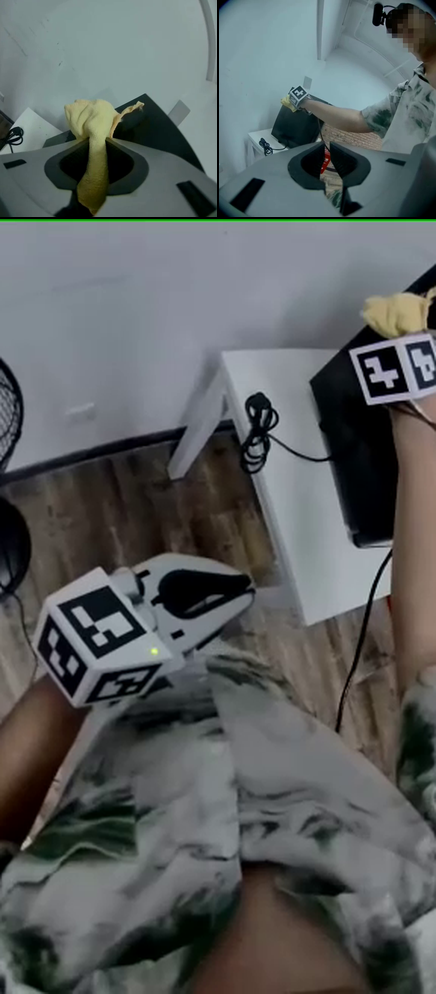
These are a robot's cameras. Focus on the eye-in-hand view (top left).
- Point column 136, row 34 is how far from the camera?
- 249 millimetres
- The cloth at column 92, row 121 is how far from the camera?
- 111 millimetres
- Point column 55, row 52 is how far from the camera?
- 239 millimetres
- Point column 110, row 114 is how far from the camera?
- 122 millimetres
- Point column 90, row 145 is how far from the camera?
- 103 millimetres
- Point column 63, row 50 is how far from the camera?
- 246 millimetres
